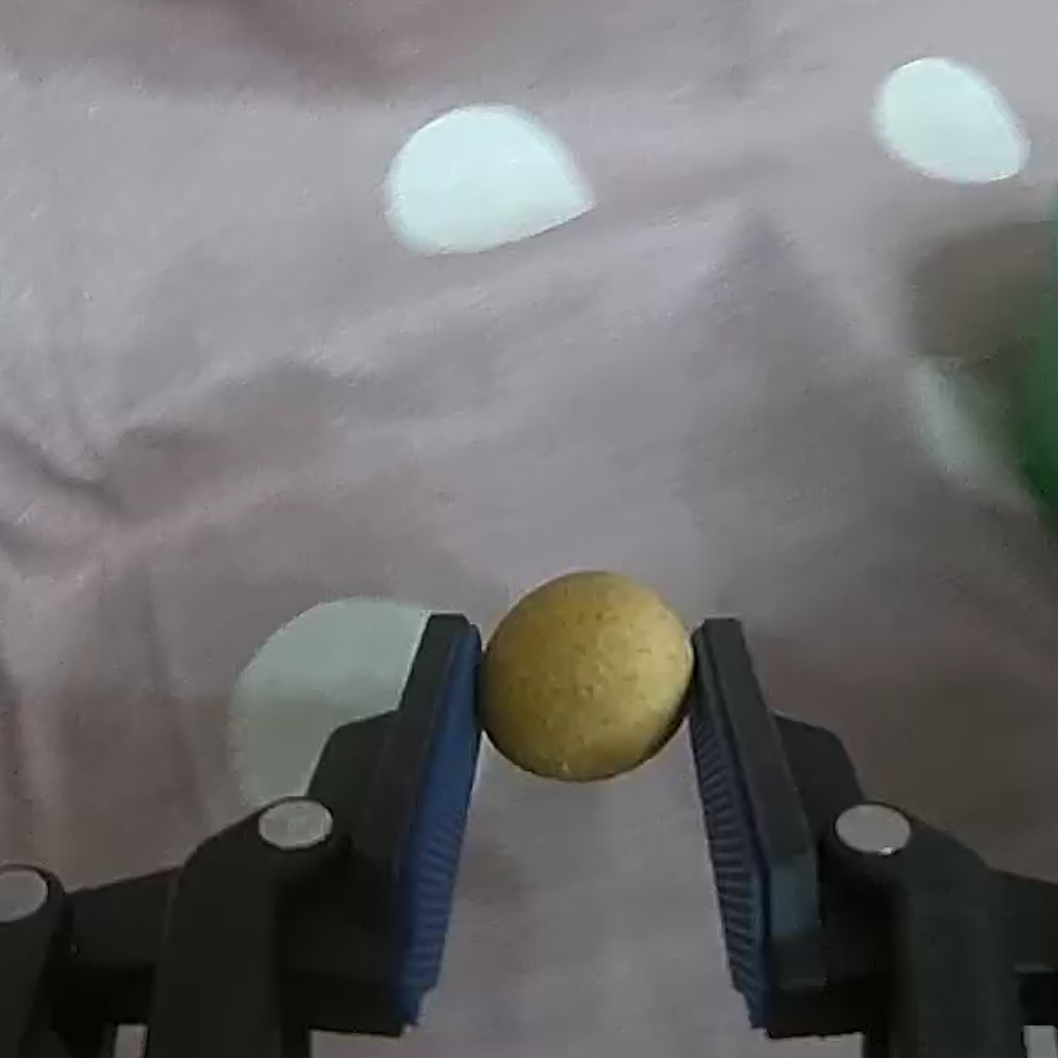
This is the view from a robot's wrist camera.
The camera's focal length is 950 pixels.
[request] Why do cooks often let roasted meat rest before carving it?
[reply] Resting helps the meat hold on to its juices, so less runs out when it is cut.
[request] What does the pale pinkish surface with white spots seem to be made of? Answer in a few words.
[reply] Soft woven fabric
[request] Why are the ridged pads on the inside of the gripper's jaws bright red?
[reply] The ridged pads aren't red; they are blue.
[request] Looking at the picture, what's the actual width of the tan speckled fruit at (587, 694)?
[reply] 25 millimetres
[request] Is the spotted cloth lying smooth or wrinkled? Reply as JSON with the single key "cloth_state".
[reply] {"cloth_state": "wrinkled"}
